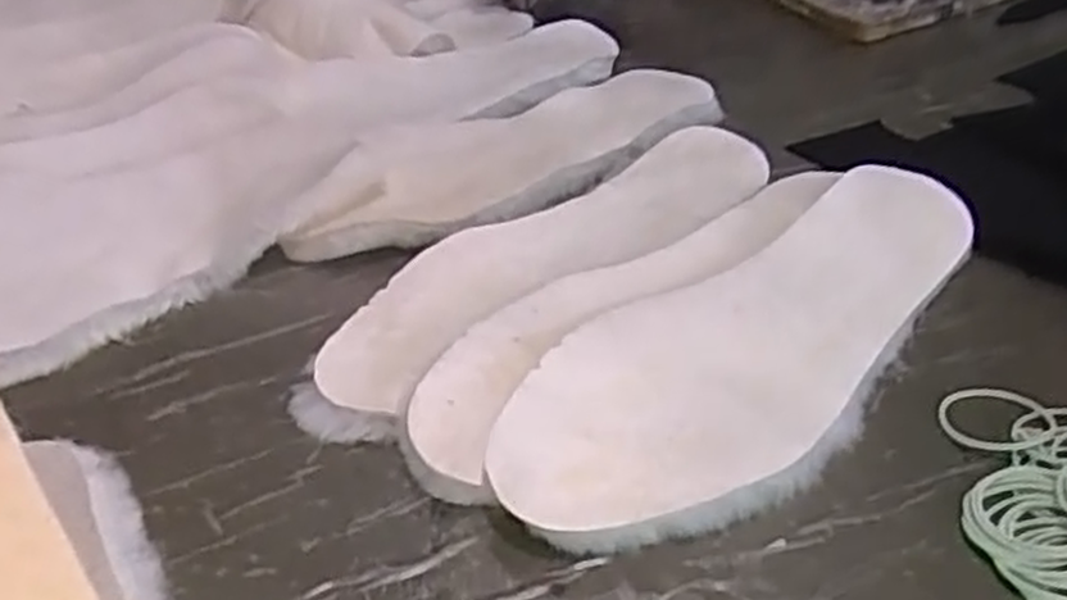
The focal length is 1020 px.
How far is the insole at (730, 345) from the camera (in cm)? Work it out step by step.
Edge pixels: (500, 502), (973, 228)
Physical size ~ 22.3 cm
Apparent size = sqrt((973 - 500)**2 + (502 - 228)**2) = 547 px
Depth = focal length * physical size / apparent size = 1020 * 22.3 / 547 = 41.6 cm
